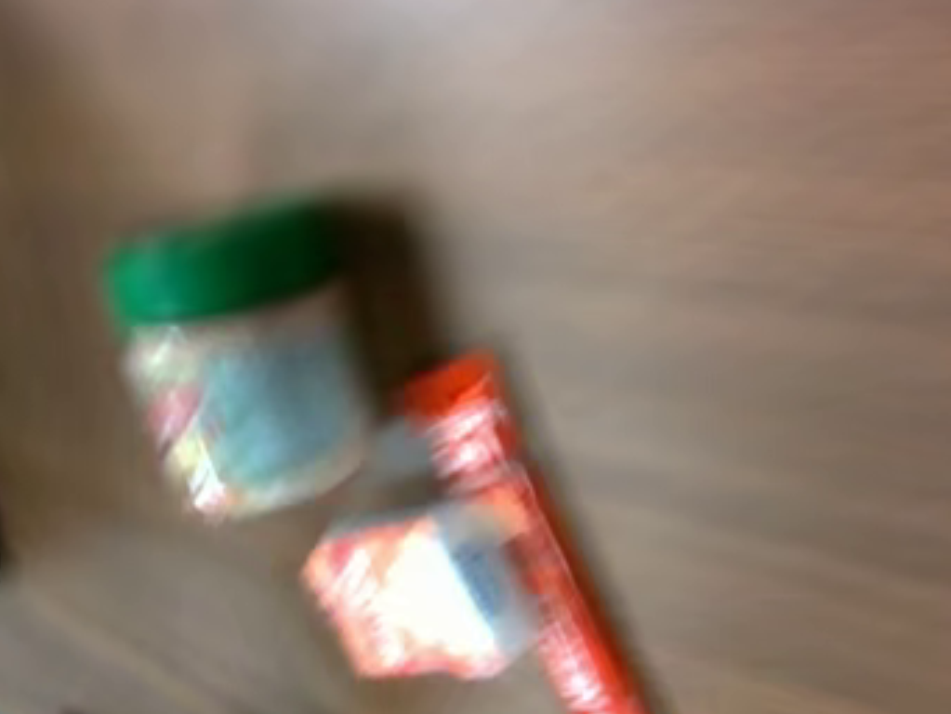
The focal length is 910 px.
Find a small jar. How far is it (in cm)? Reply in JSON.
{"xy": [221, 288], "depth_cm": 24.2}
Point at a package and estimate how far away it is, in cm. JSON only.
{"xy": [455, 411], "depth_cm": 27.5}
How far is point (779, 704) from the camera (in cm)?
26.4
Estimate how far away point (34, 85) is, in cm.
33.7
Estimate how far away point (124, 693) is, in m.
0.52
